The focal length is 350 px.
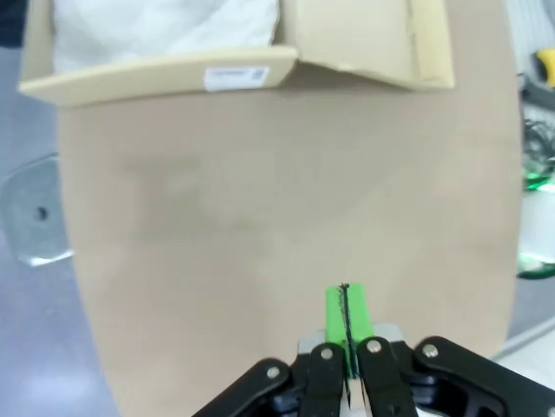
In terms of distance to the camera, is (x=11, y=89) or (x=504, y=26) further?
(x=11, y=89)

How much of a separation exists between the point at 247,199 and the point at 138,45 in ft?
0.612

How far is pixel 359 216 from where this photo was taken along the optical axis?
0.395 meters

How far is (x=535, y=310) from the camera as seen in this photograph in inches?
67.66

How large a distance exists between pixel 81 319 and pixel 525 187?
147.3cm

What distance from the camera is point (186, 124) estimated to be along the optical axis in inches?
13.53

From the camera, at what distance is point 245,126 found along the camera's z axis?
356 mm

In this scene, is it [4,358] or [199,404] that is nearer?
[199,404]

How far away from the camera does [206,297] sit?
1.215 ft

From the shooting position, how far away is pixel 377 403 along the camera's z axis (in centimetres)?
8.0

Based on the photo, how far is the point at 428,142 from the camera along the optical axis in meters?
0.401

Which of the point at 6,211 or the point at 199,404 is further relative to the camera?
the point at 6,211

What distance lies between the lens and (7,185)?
2.435ft

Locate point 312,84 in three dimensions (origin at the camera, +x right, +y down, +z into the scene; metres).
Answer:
(0.037, -0.133, 0.363)

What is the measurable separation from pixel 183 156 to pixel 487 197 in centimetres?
39.6

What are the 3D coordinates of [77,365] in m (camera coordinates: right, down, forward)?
(-0.843, 0.646, 1.213)

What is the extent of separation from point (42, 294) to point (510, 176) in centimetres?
150.5

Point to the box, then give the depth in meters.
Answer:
[222, 72], 0.258 meters
